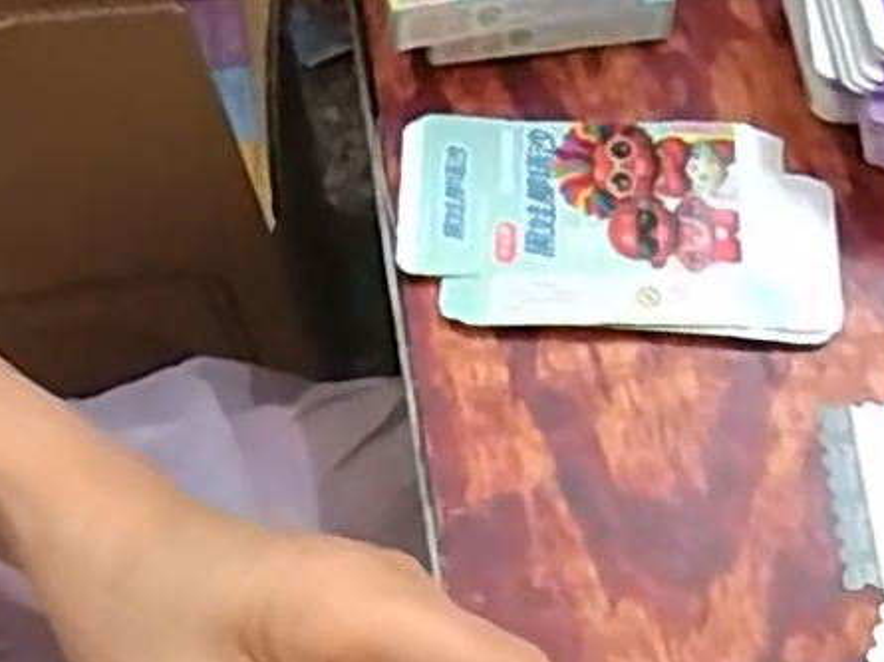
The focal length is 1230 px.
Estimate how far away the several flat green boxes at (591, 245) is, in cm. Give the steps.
Opposite edges: (397, 213), (837, 239)
Actual span ≈ 15.6 cm
Span in pixels = √((837 − 397)² + (239 − 213)²) = 441 px
Depth = focal length × actual span / span in pixels = 1230 × 15.6 / 441 = 43.5 cm
